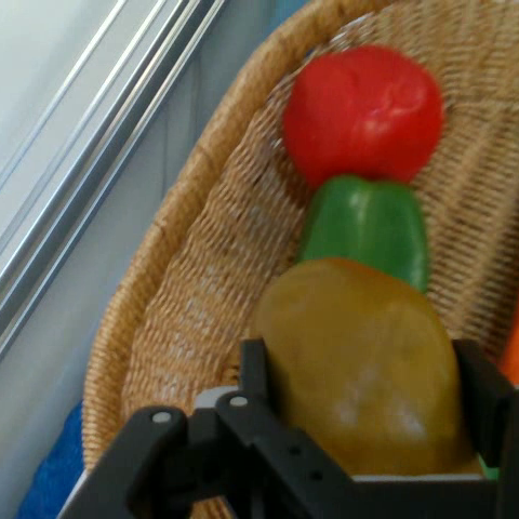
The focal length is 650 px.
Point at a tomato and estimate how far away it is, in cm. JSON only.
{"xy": [363, 114], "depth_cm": 28.2}
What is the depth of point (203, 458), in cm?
13.0
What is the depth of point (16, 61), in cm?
46.9
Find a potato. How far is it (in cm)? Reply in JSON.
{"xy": [361, 368], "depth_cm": 15.2}
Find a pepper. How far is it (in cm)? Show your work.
Pixel: (368, 226)
Edges: (308, 213), (426, 241)
Size in pixels = √((426 − 308)² + (241 − 213)²) = 121 px
Physical size ≈ 5.4 cm
Depth = focal length × physical size / size in pixels = 650 × 5.4 / 121 = 29.0 cm
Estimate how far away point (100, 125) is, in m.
0.464
